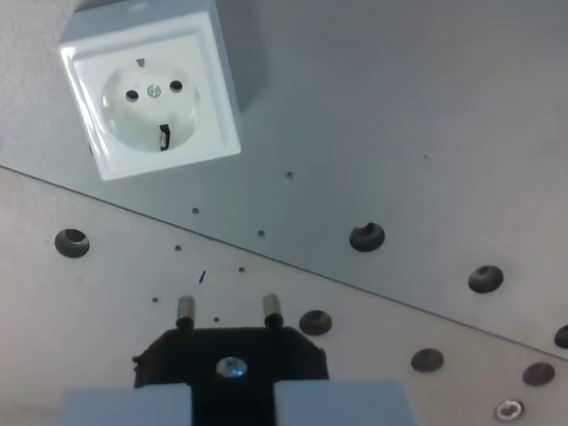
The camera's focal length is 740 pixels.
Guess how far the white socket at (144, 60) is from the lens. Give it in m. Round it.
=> 0.28 metres
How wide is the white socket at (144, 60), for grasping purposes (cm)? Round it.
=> 6 centimetres
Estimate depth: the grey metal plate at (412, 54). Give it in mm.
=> 329 millimetres
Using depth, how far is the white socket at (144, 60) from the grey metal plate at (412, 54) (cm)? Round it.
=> 12 centimetres
